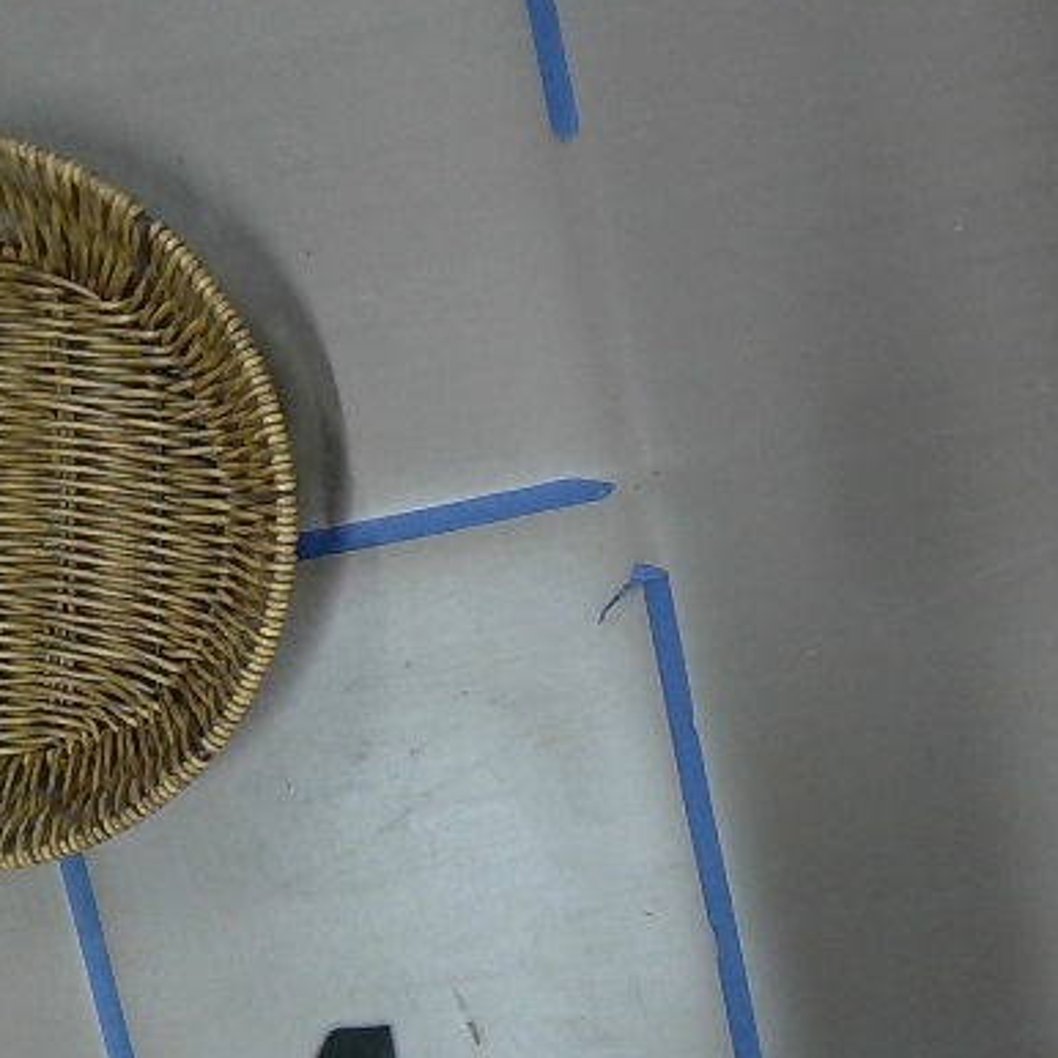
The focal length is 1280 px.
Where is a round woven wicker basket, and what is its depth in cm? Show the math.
Pixel: (4, 352)
Endpoints: (32, 146), (32, 862)
Span in pixels = 862 - 146 = 716 px
True span ≈ 23.9 cm
Distance from the camera = focal length · true span / span in pixels = 1280 · 23.9 / 716 = 42.7 cm
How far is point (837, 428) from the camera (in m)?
0.45
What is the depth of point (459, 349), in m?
0.45
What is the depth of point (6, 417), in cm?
45.4
